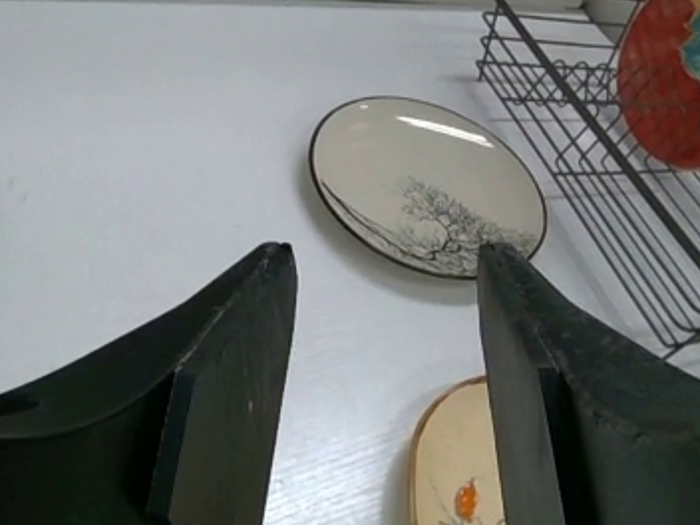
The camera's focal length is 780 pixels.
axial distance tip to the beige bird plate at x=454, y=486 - 67 millimeters.
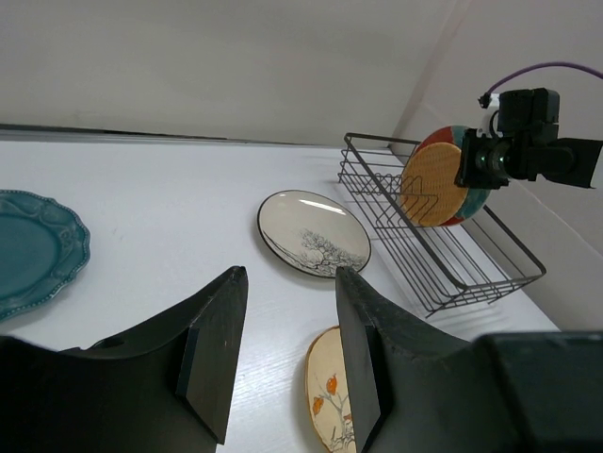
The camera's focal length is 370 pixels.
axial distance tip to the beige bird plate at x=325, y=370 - 79 millimeters.
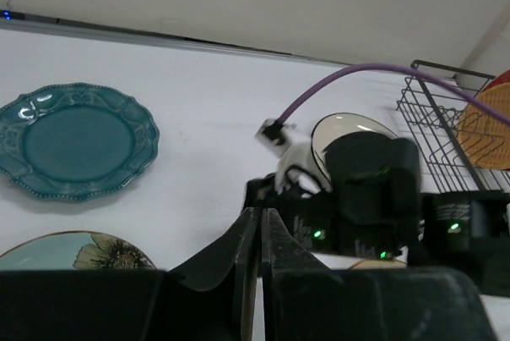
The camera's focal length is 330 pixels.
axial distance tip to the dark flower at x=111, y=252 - 88 millimeters.
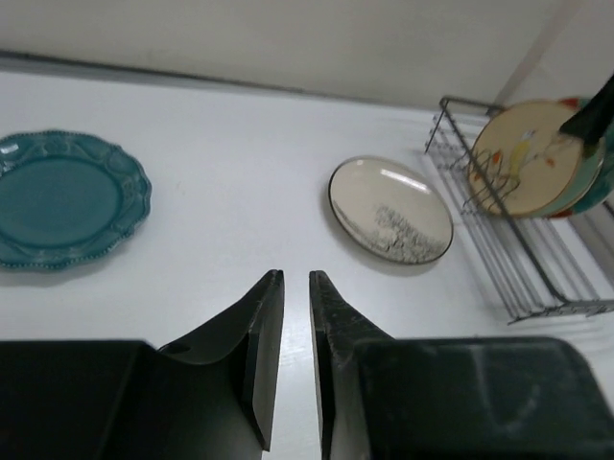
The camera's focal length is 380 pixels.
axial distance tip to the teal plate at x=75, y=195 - 236 millimeters.
